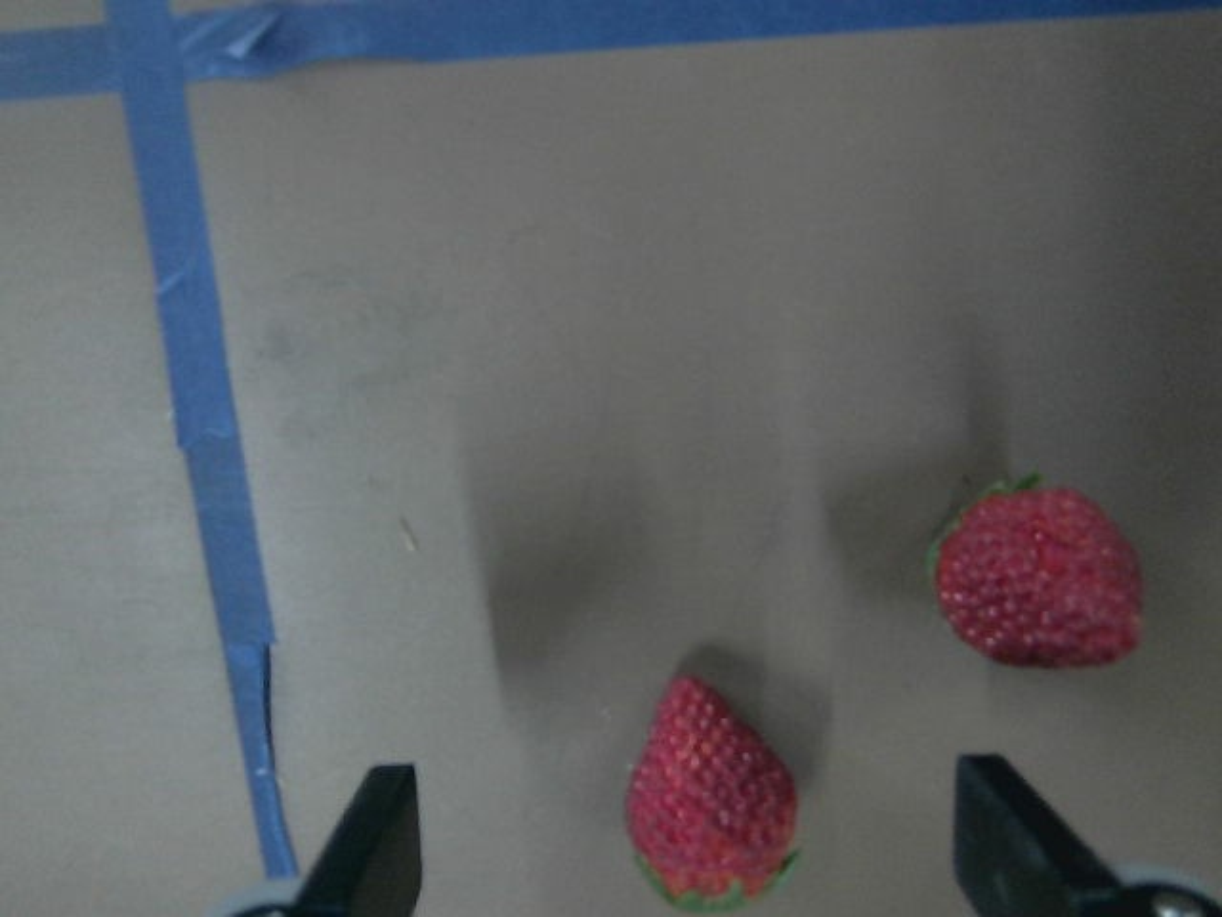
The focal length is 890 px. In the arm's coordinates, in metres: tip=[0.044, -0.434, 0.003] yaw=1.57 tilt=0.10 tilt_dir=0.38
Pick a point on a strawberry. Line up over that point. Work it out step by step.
Strawberry: pixel (711, 793)
Spot straight below the gripper: (681, 780)
Gap right in the picture ≈ 0.005 m
Gap up in the picture ≈ 0.002 m
Picture right, in the arm's axes = (cos(yaw), sin(yaw)) = (cos(1.57), sin(1.57)) = (0.001, 1.000)
Picture up, in the arm's axes = (-sin(yaw), cos(yaw)) = (-1.000, 0.001)
Move = gap right × picture right + gap up × picture up = 0.005 × (0.001, 1.000) + 0.002 × (-1.000, 0.001) = (-0.002, 0.005) m
Target = tip + move = (0.044, -0.434) + (-0.002, 0.005) = (0.042, -0.429) m
Length of the move = √((-0.002)² + 0.005²) = 0.005 m
Lined up already (within 0.02 m)? 0.005 < 0.02, so yes
